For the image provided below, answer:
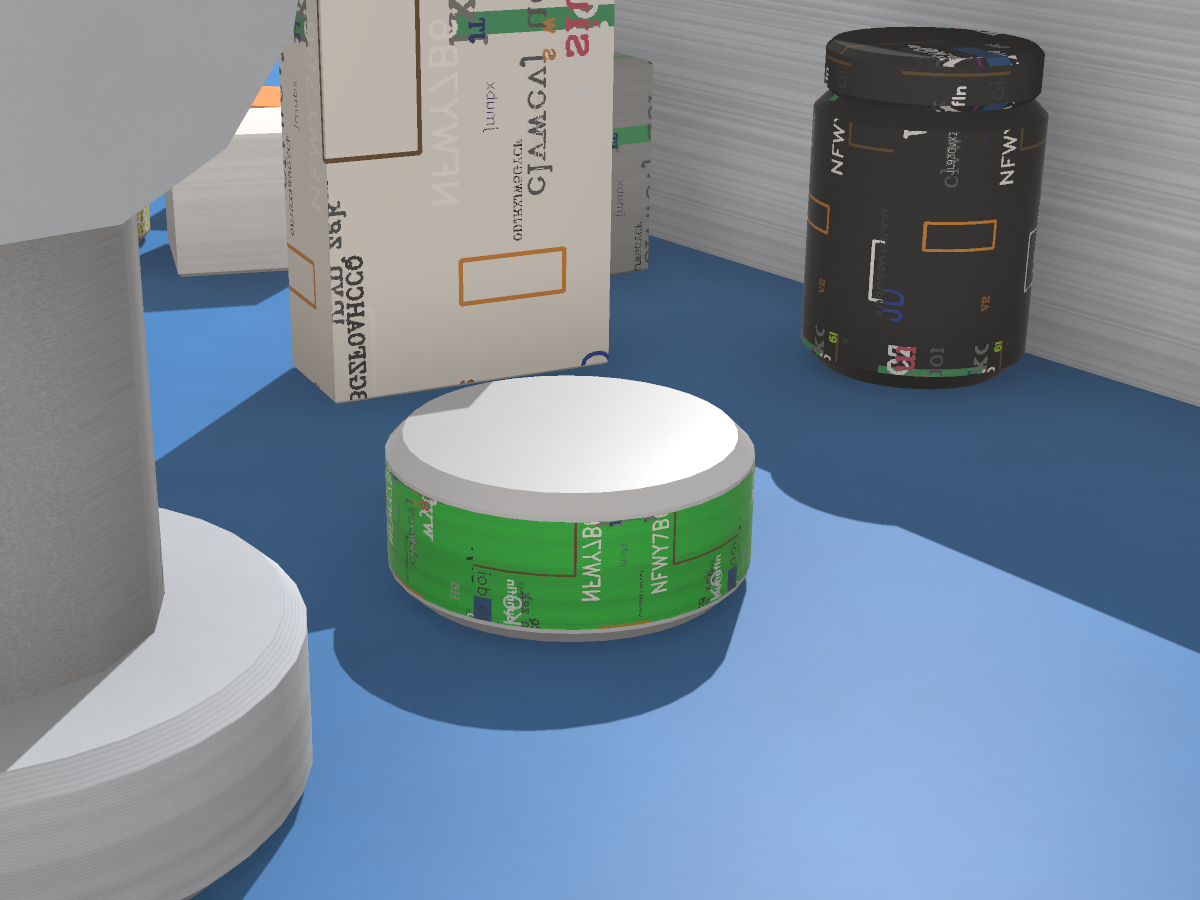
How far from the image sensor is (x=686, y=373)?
1.910ft

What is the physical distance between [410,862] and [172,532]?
0.291 ft

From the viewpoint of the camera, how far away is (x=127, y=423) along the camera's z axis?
0.318m

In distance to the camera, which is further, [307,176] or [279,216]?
[279,216]

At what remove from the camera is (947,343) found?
560 millimetres

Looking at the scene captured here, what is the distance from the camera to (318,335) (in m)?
0.555

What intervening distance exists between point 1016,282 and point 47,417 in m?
0.342

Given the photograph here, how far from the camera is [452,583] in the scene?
41.0cm

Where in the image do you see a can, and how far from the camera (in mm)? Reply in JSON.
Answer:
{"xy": [569, 507], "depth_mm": 397}

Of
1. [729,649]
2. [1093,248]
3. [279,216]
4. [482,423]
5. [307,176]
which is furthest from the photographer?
[279,216]

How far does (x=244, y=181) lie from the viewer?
66.7 centimetres

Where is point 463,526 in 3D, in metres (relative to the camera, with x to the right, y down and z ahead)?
(-0.029, 0.016, 0.403)

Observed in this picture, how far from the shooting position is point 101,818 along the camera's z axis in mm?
297

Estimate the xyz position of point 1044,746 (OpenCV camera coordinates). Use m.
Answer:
(0.087, 0.058, 0.371)

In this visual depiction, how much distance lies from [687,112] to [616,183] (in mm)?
54

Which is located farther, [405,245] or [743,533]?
[405,245]

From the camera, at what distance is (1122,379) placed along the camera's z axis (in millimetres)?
580

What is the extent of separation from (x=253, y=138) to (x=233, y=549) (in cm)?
32.5
